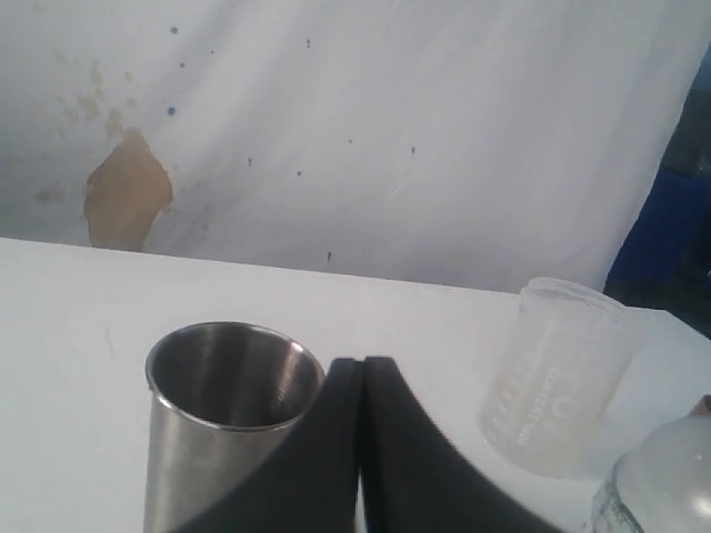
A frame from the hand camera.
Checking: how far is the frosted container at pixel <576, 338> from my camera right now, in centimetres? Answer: 41.4 cm.
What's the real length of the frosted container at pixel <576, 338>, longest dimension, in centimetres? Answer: 16.3 cm.
